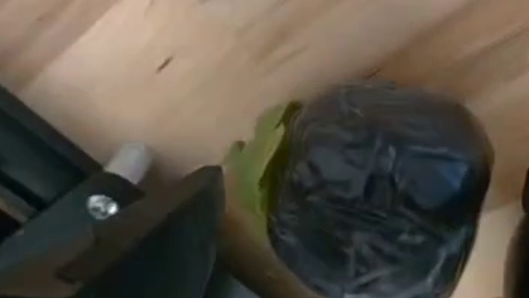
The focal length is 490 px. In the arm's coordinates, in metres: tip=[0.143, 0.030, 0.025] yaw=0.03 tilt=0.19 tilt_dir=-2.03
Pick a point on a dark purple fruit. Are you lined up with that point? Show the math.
Dark purple fruit: pixel (376, 220)
Spot straight below the gripper: (383, 188)
Offset right in the image ≈ -0.001 m
Offset up in the image ≈ -0.003 m
Image right, in the arm's axes = (cos(yaw), sin(yaw)) = (cos(0.03), sin(0.03)) = (1.000, 0.030)
Image up, in the arm's axes = (-sin(yaw), cos(yaw)) = (-0.030, 1.000)
Move = offset right * image right + offset up * image up = -0.001 * (1.000, 0.030) + (-0.003) * (-0.030, 1.000) = (-0.001, -0.003) m
New position = tip + move = (0.143, 0.030) + (-0.001, -0.003) = (0.142, 0.027) m
Distance to move = sqrt((-0.001)^2 + (-0.003)^2) = 0.003 m
Lined up (within 0.02 m)? 0.003 < 0.02, so yes
